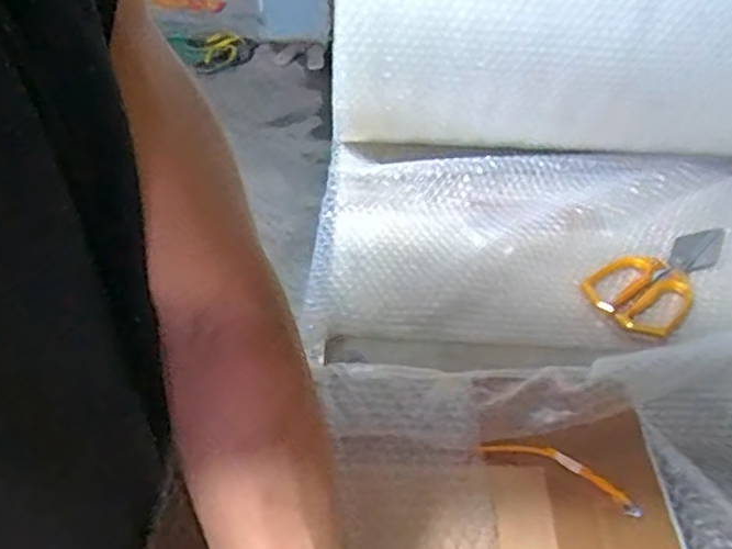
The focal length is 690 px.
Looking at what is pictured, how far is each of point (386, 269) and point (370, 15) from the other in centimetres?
25.9

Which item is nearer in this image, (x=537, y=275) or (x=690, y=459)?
(x=690, y=459)

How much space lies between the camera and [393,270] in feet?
2.440

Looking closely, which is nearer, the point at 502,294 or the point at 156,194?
the point at 156,194

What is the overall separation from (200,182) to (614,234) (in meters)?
0.620

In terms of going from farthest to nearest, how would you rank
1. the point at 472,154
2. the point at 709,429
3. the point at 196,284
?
the point at 472,154 > the point at 709,429 > the point at 196,284

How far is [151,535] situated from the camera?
1.519 feet

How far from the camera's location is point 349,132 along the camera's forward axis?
0.809 metres

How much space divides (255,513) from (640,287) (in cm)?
53.7

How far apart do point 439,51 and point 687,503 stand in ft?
1.525

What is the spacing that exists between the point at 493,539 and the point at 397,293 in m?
0.298

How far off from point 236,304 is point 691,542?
0.380 meters

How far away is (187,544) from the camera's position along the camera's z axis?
0.463 meters

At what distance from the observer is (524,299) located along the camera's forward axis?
2.359ft

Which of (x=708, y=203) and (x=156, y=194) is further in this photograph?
(x=708, y=203)

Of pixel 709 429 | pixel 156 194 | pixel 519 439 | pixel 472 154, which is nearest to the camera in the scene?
pixel 156 194

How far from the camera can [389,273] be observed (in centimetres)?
74.2

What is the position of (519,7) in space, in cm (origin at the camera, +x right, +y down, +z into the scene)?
(14.6, -25.4, 64.7)

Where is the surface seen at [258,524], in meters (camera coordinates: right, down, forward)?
(-0.050, 0.116, 0.321)

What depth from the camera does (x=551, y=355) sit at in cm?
64.1

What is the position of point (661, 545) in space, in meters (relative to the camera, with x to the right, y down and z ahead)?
(0.206, 0.189, 0.471)

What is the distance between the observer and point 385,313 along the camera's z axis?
695mm

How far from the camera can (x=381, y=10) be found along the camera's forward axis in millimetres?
646
